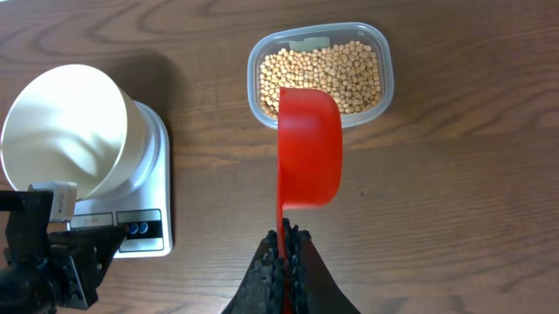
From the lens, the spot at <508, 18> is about 362 millimetres away.
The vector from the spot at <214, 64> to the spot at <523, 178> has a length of 422 millimetres.
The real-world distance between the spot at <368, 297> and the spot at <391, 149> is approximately 182 millimetres.
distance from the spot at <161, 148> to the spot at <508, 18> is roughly 486 millimetres
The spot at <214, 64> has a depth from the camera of 418 millimetres.
